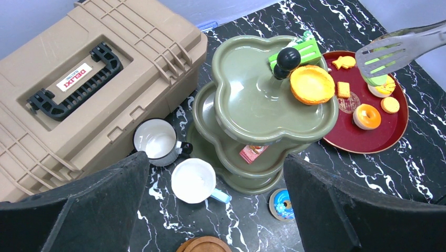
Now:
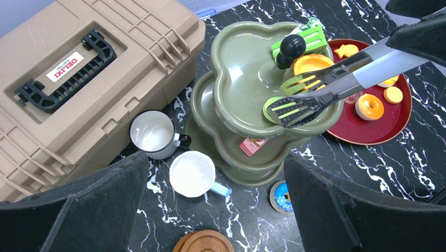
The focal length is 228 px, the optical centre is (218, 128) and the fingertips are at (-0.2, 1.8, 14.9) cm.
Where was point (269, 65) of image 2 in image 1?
[267, 76]
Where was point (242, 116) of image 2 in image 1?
[242, 124]
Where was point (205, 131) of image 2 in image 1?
[207, 139]
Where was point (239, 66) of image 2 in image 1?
[239, 77]
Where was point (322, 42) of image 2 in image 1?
[317, 54]
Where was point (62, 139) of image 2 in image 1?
[70, 145]
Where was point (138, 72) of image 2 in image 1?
[143, 83]
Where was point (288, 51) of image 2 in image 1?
[284, 62]
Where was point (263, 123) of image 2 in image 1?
[262, 130]
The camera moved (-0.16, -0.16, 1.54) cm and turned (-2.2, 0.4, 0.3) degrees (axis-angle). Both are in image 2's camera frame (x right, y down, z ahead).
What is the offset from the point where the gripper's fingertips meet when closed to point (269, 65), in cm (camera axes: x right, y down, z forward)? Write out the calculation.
Match in image 1: (267, 76)
Lens distortion: small
Without the rotation = (267, 76) rotated by (2.2, -0.4, -0.3) degrees = (266, 67)
Shift in x = 266 - 269 = -3 px, too small to triangulate
Depth ≈ 32.9 cm
Right of the camera = (x - centre x) × depth / focal length = (269 - 218) × 32.9 / 228 = 7.4 cm
Down from the camera = (y - centre y) × depth / focal length = (65 - 128) × 32.9 / 228 = -9.1 cm
From the fingertips = (right, down, depth) - fingertips = (7.4, -9.1, 32.9) - (-0.2, 1.8, 14.9) = (7.6, -10.9, 18.0) cm
Is that point where the fingertips would close? no
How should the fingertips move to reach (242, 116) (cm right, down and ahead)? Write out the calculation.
Match in image 1: (242, 124)
Lens distortion: small
Without the rotation = (242, 124) rotated by (2.2, -0.4, -0.3) degrees = (240, 115)
Shift in x = 240 - 242 = -2 px, too small to triangulate
Depth ≈ 29.7 cm
Right of the camera = (x - centre x) × depth / focal length = (242 - 218) × 29.7 / 228 = 3.1 cm
Down from the camera = (y - centre y) × depth / focal length = (116 - 128) × 29.7 / 228 = -1.6 cm
From the fingertips = (right, down, depth) - fingertips = (3.1, -1.6, 29.7) - (-0.2, 1.8, 14.9) = (3.3, -3.4, 14.8) cm
Is that point where the fingertips would close? no
